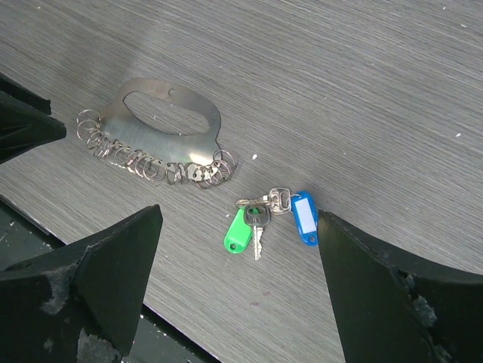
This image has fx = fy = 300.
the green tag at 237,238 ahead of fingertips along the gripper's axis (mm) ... 55
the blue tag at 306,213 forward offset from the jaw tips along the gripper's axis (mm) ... 62
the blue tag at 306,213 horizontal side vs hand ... right
